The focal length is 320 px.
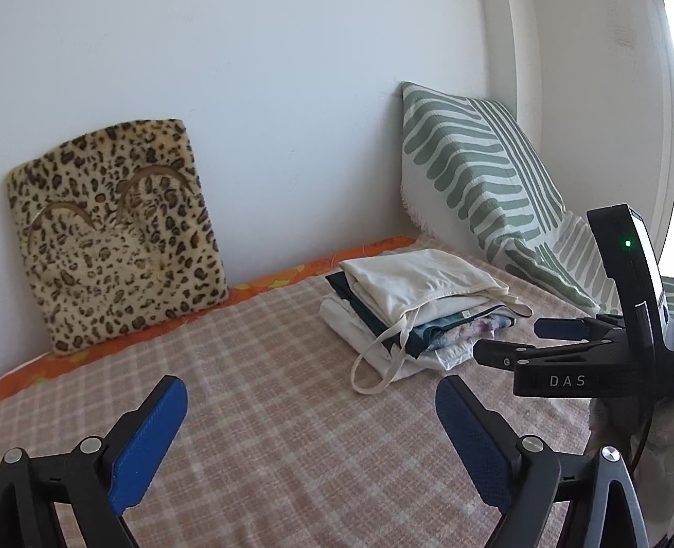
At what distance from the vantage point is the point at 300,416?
0.325 meters

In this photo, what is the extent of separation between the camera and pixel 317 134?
0.666 meters

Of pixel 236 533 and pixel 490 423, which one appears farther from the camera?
pixel 236 533

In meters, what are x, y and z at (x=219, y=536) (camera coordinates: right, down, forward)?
(-0.097, 0.229, 0.190)

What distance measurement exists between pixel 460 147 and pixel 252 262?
0.574 m

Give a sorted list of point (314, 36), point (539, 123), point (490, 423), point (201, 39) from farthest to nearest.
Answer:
point (539, 123), point (314, 36), point (201, 39), point (490, 423)

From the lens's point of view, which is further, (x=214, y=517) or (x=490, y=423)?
(x=214, y=517)

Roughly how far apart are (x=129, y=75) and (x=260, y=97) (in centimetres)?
27.0

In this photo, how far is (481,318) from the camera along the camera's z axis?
401 millimetres

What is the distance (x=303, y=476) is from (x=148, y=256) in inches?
16.78

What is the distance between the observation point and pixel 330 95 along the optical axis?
2.124ft

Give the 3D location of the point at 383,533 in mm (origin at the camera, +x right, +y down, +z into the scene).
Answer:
(46, 220, 202)

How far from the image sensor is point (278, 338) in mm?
447

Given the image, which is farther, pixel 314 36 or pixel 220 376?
pixel 314 36

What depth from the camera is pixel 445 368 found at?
35.5cm

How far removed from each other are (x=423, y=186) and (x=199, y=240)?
21.98 inches

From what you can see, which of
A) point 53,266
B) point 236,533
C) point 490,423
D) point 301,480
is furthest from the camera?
point 53,266

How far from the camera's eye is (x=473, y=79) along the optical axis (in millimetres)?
904

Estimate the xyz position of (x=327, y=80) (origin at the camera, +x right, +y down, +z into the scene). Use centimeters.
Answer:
(-1.2, -44.6, 63.0)

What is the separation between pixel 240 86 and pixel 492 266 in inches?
26.39

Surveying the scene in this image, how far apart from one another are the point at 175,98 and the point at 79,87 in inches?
7.64

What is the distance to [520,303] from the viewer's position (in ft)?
1.412

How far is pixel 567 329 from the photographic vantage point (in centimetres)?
21.7
